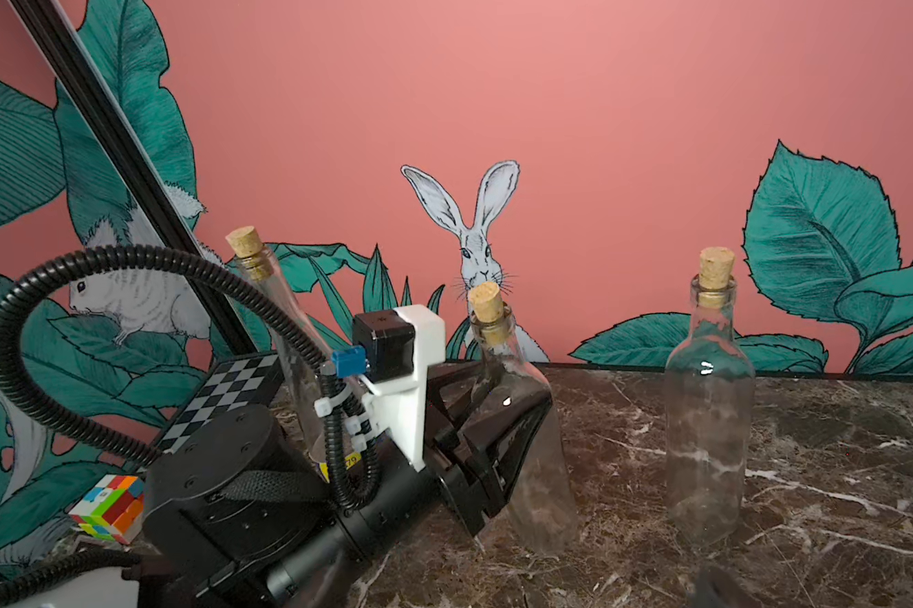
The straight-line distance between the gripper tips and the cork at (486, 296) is 25.1 centimetres.
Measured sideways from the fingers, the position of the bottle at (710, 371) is 14.3 centimetres right.
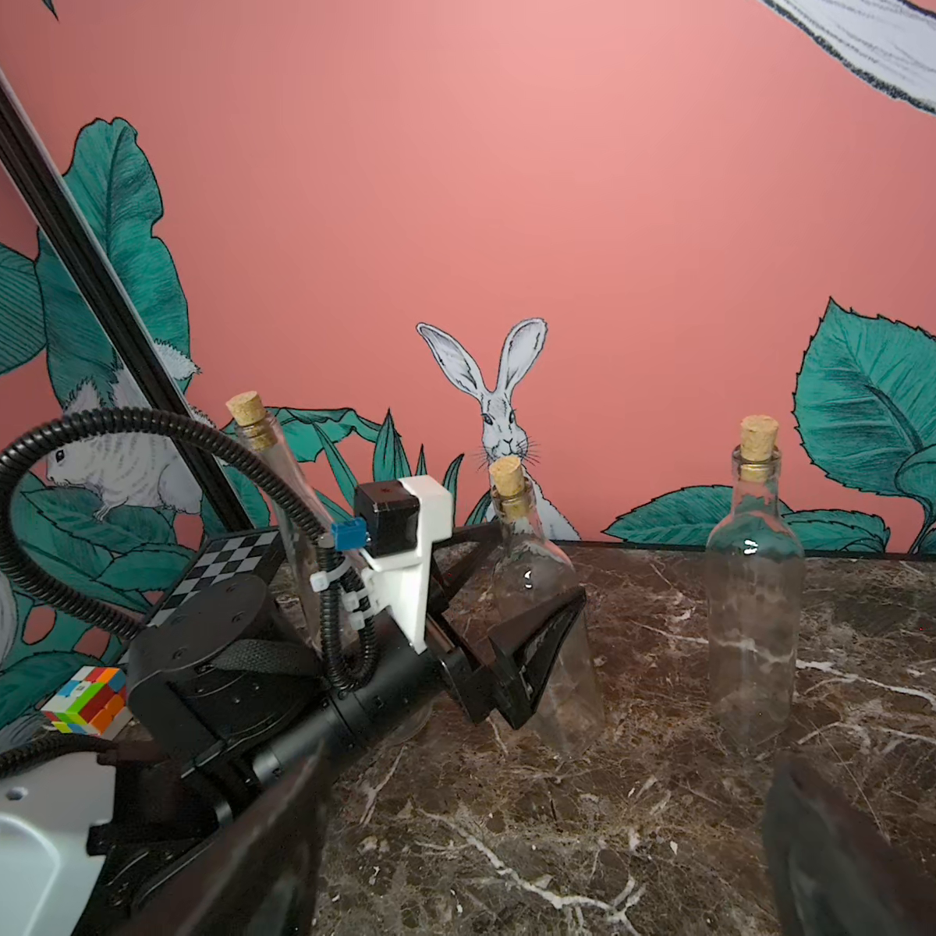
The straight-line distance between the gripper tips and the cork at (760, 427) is 28.0 centimetres.
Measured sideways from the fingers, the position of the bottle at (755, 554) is 14.1 centimetres right.
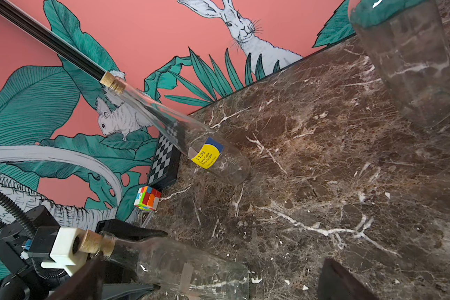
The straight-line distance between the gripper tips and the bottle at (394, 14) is 26.2 centimetres.
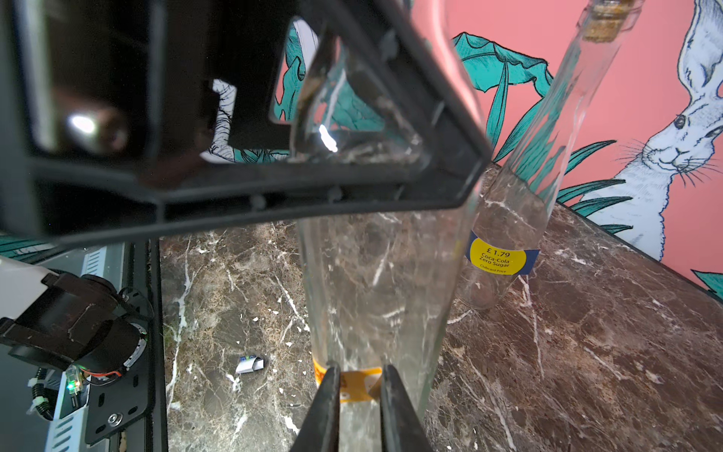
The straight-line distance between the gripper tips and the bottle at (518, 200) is 22.8 centimetres.
